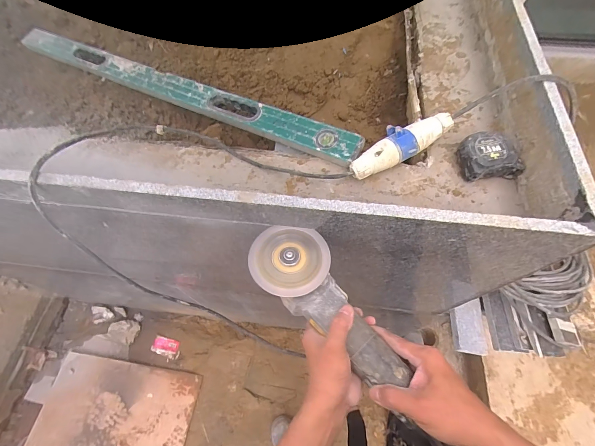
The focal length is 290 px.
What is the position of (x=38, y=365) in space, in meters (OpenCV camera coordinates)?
(-1.125, 0.616, 1.268)

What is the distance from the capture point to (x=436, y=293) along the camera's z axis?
0.631 meters

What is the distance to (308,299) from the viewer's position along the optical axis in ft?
1.238

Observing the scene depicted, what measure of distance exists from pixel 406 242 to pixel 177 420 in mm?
1261

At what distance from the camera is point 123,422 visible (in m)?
1.188

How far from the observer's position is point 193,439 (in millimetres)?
1160

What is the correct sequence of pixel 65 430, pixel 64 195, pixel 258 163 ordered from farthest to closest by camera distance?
pixel 65 430 → pixel 258 163 → pixel 64 195

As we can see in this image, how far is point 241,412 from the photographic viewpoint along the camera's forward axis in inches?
47.46

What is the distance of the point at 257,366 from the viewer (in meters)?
1.278

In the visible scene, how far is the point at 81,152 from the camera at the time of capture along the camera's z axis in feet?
1.828

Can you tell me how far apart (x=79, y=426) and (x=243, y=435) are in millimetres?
665

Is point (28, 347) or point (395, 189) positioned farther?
point (28, 347)

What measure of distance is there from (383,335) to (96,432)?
1397mm

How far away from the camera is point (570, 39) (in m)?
1.958

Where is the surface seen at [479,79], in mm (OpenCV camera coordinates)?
(386, -304, 620)

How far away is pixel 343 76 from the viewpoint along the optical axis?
0.835 m

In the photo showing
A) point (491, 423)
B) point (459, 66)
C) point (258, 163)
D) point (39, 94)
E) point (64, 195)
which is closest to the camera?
point (491, 423)

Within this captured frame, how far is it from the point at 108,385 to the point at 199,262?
3.423 ft

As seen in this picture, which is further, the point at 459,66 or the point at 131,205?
the point at 459,66

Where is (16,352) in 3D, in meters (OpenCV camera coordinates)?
(-1.128, 0.519, 1.172)

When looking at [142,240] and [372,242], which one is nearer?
[372,242]

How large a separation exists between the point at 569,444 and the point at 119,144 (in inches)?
72.06

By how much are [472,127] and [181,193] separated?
0.540m
